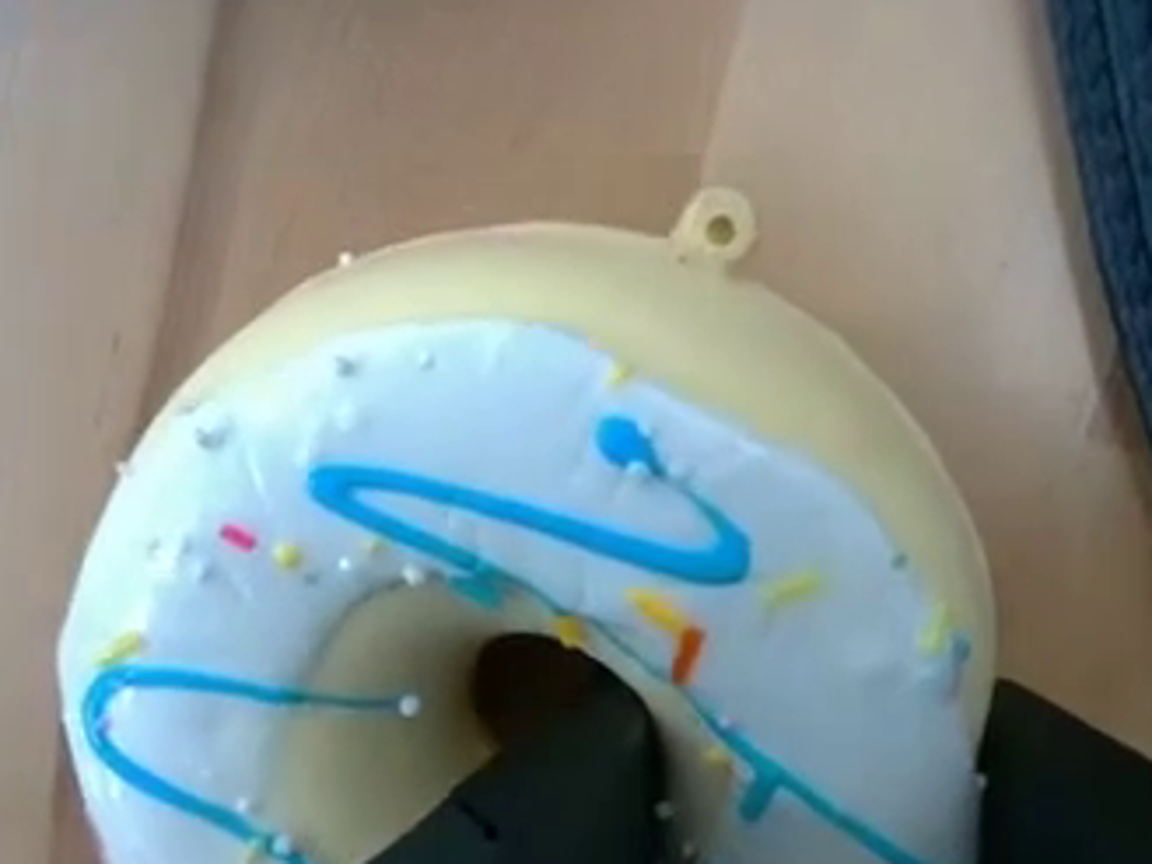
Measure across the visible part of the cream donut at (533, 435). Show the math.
Actual size ≈ 7.0 cm
Opposite edges: (142, 438), (974, 781)
Apparent size = √((974 - 142)² + (781 - 438)²) = 900 px
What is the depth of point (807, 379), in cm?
8.6
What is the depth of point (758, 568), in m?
0.081
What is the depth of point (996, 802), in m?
0.086
